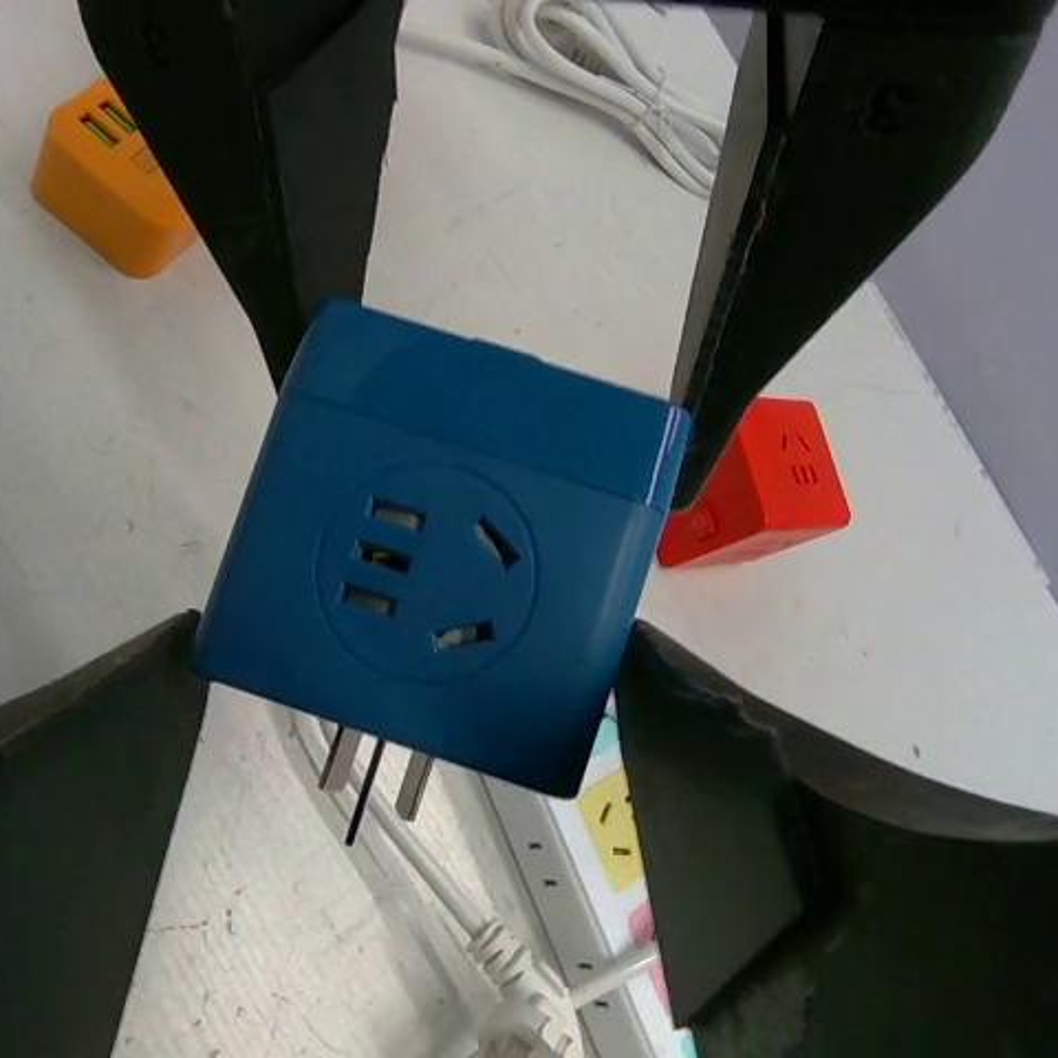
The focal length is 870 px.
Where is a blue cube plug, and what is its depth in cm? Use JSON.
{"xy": [455, 508], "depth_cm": 12.0}
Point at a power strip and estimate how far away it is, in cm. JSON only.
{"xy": [571, 847], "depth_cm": 27.8}
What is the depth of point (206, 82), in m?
0.111
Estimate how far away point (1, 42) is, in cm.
29.5
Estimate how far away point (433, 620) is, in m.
0.119
